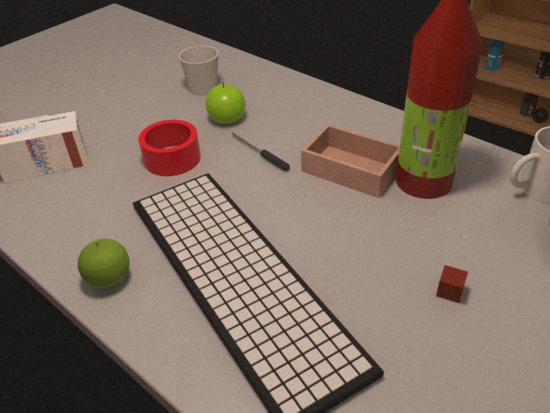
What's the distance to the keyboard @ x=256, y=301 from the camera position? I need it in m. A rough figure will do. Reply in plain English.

The camera is 0.70 meters from the keyboard @ x=256, y=301.

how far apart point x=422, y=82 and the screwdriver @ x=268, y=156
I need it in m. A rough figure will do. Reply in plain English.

Just about 0.29 meters.

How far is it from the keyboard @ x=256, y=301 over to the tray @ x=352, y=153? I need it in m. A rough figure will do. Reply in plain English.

Around 0.35 meters.

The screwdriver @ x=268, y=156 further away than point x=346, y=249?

yes

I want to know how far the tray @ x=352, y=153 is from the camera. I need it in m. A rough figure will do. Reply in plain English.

I'd estimate 0.94 meters.

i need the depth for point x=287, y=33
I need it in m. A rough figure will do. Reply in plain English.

2.82 meters from the camera.

